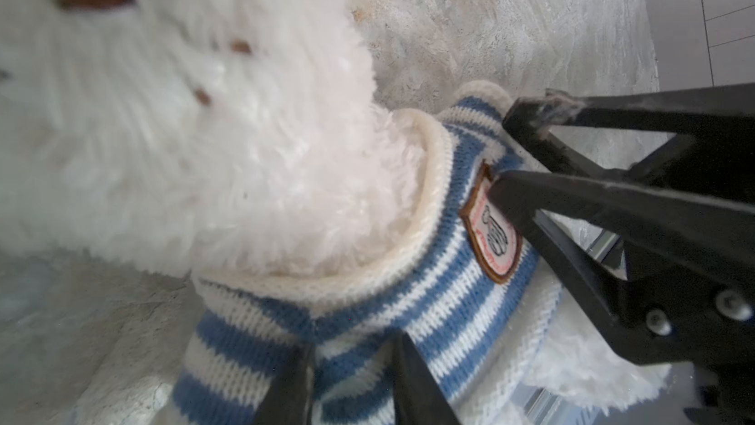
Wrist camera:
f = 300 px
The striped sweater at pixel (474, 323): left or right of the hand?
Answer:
Looks like right.
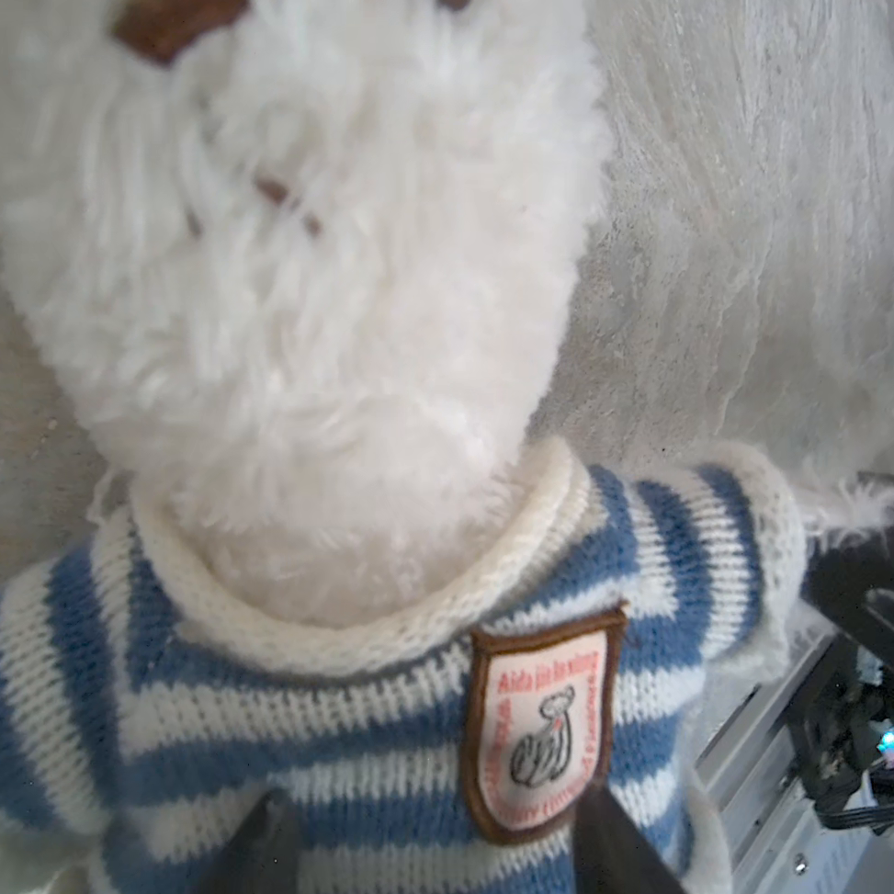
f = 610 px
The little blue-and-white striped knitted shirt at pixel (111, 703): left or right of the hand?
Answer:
Looks like left.
